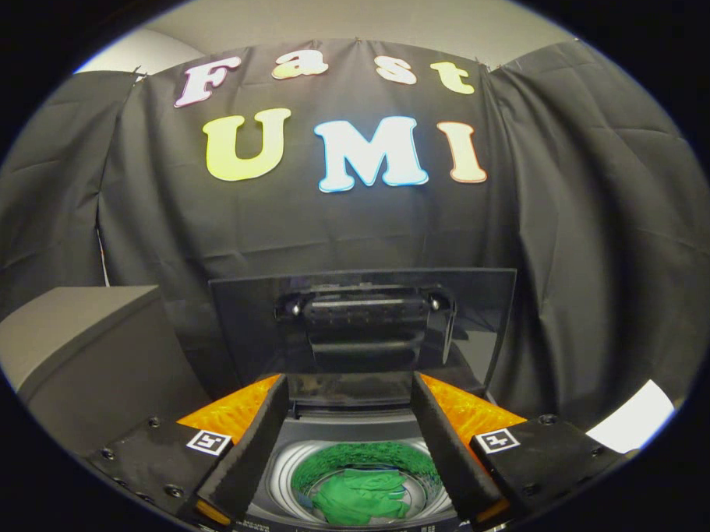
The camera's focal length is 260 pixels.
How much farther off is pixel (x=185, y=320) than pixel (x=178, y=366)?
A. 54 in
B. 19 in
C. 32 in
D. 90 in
B.
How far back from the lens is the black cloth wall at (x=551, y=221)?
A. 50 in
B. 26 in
B.
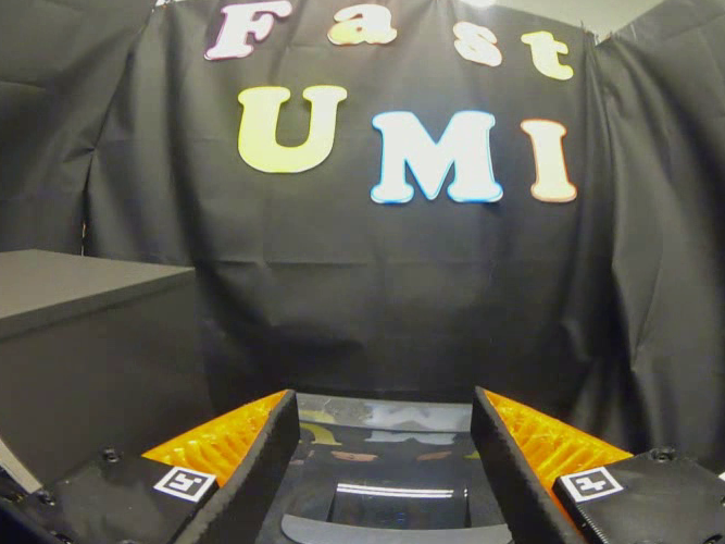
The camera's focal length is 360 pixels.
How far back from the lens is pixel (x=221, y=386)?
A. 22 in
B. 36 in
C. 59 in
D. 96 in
B.
